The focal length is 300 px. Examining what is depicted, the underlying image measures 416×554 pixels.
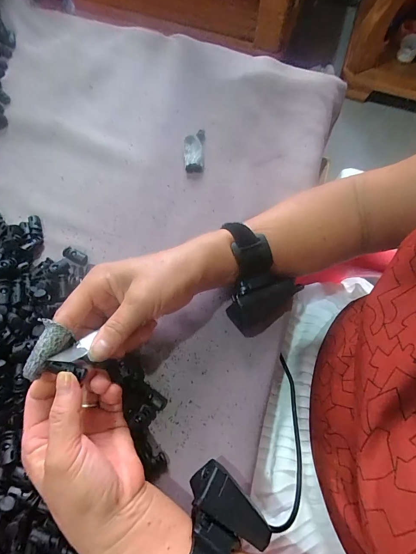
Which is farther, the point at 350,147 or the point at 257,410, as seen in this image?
the point at 350,147

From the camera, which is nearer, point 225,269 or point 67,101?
point 225,269

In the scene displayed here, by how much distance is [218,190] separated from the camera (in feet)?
1.32

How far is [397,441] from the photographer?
196 mm

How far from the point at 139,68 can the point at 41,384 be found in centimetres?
45.4

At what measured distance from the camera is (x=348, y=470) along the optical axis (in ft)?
0.86

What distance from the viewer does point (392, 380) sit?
203 millimetres

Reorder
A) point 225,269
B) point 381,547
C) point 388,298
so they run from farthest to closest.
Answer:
point 225,269, point 388,298, point 381,547

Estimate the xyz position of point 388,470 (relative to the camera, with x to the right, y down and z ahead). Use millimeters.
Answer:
(115, 124, 194)

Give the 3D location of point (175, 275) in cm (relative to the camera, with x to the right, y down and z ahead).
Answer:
(-2.7, -0.1, 24.9)

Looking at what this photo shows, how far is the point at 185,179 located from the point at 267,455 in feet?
1.20

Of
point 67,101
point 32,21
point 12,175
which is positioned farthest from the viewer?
point 32,21

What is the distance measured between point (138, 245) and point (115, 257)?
30 millimetres

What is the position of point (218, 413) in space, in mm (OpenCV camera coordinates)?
(10, 134, 296)

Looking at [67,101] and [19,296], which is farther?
[67,101]

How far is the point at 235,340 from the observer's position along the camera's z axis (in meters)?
0.32

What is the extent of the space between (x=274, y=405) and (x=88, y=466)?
26.3cm

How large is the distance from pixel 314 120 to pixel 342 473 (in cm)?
43.5

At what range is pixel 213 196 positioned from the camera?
39.9 cm

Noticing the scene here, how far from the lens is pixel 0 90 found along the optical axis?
16.73 inches

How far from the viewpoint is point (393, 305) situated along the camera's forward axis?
0.23 meters

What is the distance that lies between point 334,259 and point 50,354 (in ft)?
0.94

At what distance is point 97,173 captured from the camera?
405 millimetres
